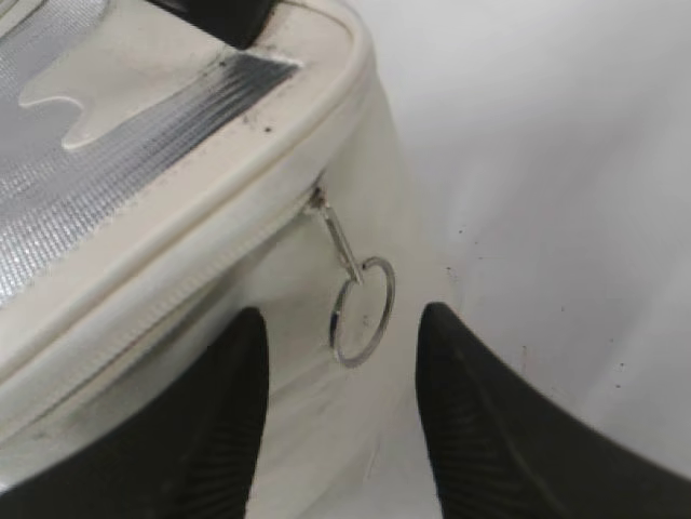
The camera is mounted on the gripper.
Input: Tell me how far it is between the spot at 221,310 and the spot at 133,360. Measure in metres.
Output: 0.020
Input: which is deeper the spot at 410,418 or the spot at 222,141
Output: spot at 410,418
Input: Please tell me the depth of the spot at 133,360 as seen from the camera. Measure in metres.
Output: 0.102
Input: Can you tell if the spot at 166,464 is closer to the camera than the spot at 221,310?
Output: Yes
Input: If I'm looking through this camera, how far away is the spot at 69,322? Measure in metres.
Output: 0.092
Input: What's the length of the vector from the spot at 69,322 to the spot at 166,464? Measure in metres.
Output: 0.040
Input: Tell me how far into the scene the spot at 103,377 sits, measured from the camera. Measure in metres.
Output: 0.099
Input: What's the straight distance from the spot at 410,418 over to the spot at 103,377? Measure in metres.
Output: 0.111
